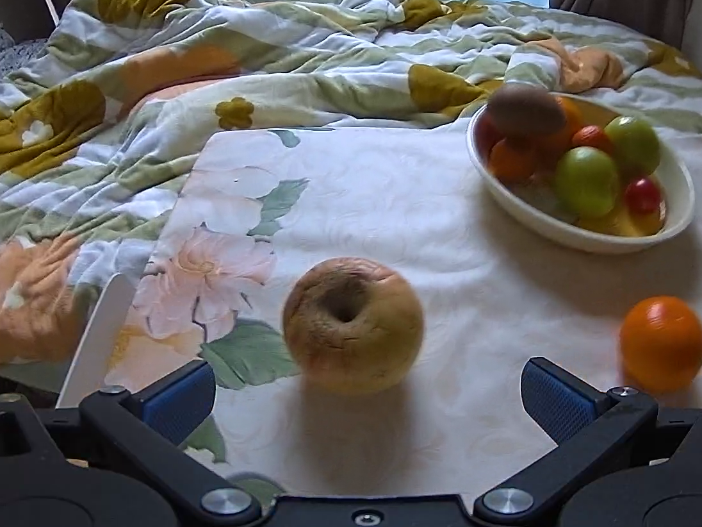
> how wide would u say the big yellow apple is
Approximately 6.8 centimeters.
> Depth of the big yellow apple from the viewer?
Around 21.7 centimeters.
